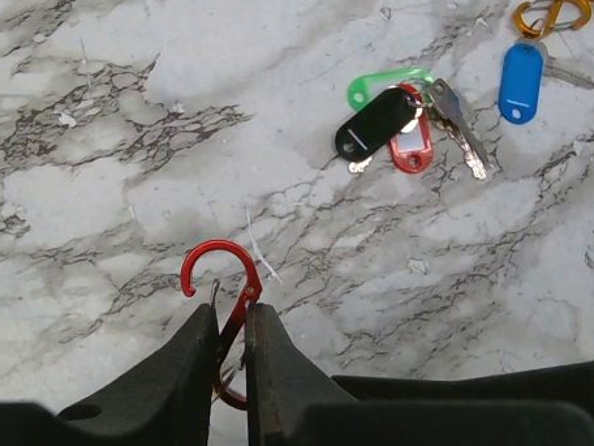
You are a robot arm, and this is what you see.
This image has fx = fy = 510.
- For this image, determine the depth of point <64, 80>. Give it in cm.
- ~25.3 cm
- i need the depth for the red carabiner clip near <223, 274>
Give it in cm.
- ~24.6 cm
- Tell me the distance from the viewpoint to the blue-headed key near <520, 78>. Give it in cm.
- ~30.2 cm
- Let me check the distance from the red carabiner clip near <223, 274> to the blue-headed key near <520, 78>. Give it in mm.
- ~201 mm
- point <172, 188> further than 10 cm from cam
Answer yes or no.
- yes
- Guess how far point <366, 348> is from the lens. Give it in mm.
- ~252 mm
